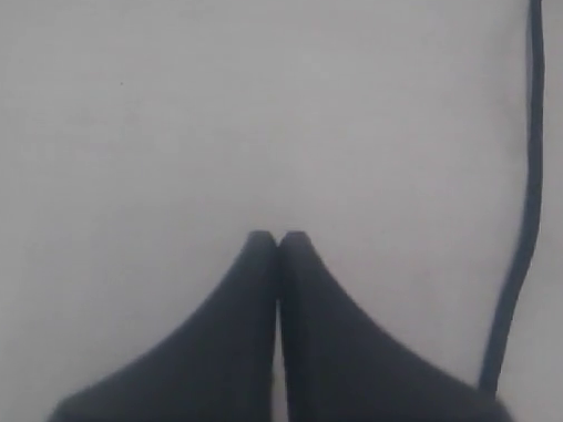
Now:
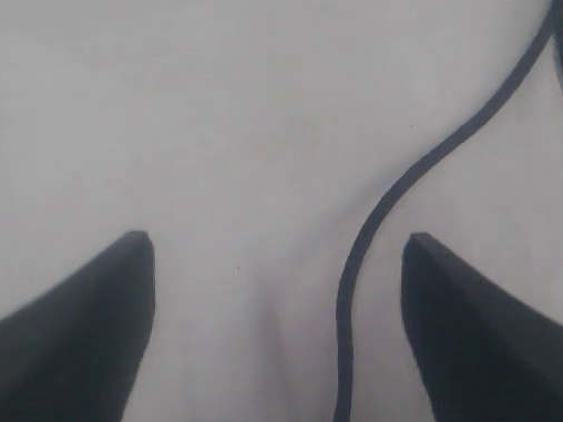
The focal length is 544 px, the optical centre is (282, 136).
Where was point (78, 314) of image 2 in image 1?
on the gripper
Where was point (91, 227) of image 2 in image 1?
[145, 31]
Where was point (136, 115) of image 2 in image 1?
out of view
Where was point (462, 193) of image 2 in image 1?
[457, 93]
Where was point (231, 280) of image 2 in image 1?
[259, 99]
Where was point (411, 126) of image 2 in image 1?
[425, 42]
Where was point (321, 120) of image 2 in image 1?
[356, 19]
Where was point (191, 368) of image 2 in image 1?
[211, 149]
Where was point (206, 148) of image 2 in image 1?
[258, 9]
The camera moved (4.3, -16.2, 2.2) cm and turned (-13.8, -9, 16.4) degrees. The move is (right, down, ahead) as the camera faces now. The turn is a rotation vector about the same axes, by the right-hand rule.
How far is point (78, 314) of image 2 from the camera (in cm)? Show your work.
In image 1: it moves with the camera, so can't triangulate
Depth ~ 8.1 cm
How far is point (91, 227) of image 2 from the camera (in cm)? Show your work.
In image 1: (145, 31)
Lens distortion: small
Without the rotation = (145, 31) rotated by (13.8, 9, -16.4) degrees = (182, -73)
Disparity in y = -73 - 227 = -300 px
Pixels from centre = -73 - 136 = -209 px
Depth = (focal length * move down - pixels from centre * move ahead) / disparity = (544 * (-16.2) - (-209) * 2.2) / (-300) = (-8812.8 - (-459.8)) / (-300) = -8353 / (-300) = 27.8 cm
